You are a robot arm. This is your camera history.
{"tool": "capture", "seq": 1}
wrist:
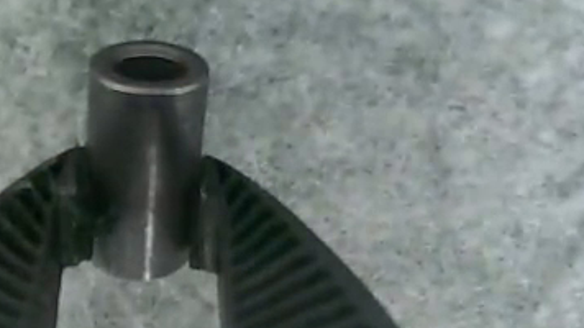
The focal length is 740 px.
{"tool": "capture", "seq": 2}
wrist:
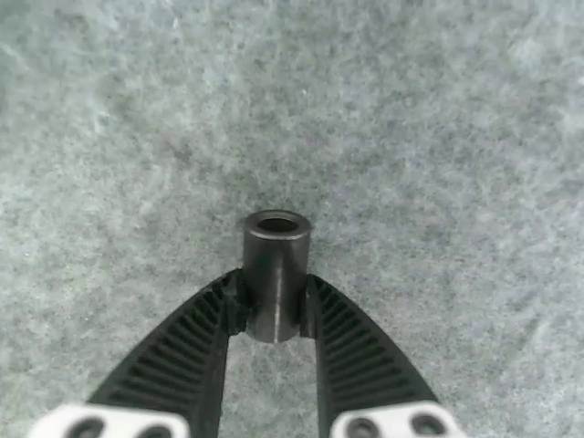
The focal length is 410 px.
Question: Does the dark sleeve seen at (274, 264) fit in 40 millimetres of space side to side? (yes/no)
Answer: yes

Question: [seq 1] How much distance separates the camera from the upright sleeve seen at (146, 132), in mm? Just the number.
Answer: 111

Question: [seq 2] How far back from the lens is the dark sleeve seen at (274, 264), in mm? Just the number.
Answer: 114

